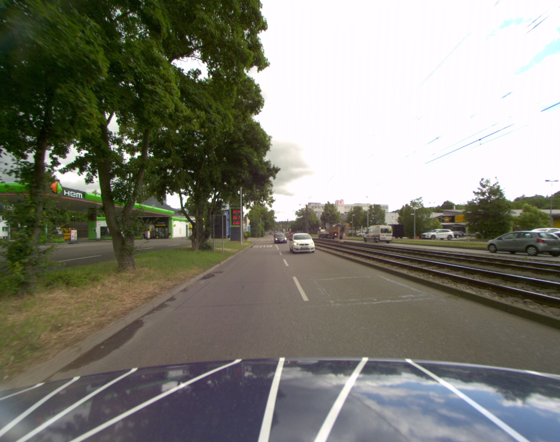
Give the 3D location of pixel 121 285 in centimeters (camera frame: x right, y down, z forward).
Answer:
(-451, 180, 676)

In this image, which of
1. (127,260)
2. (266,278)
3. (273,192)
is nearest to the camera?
(127,260)

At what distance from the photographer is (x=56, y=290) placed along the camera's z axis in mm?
5446

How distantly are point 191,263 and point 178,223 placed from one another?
44.8 metres

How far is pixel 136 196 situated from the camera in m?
7.78

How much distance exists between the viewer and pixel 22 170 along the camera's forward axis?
4815 mm

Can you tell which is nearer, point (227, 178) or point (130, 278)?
point (130, 278)

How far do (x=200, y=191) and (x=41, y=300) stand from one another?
1079 centimetres

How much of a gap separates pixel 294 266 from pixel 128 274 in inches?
297

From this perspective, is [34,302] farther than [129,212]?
No

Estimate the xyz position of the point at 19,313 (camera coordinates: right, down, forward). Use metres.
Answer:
(-4.67, 1.65, 4.26)

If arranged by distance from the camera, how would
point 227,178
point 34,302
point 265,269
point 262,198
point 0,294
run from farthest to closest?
point 262,198 > point 227,178 > point 265,269 > point 34,302 > point 0,294

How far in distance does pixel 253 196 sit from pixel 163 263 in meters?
23.1

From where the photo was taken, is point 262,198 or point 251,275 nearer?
point 251,275

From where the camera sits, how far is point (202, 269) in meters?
10.2

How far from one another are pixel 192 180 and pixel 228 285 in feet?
40.2

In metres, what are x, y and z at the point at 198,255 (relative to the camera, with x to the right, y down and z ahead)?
(-4.76, 1.95, 13.73)

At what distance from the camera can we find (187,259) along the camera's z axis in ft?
38.8

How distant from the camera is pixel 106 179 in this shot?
785cm

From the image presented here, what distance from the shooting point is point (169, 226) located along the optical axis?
160 ft

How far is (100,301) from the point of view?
16.9 feet

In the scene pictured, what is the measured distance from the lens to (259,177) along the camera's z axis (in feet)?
55.3

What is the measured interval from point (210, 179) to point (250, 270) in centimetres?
753
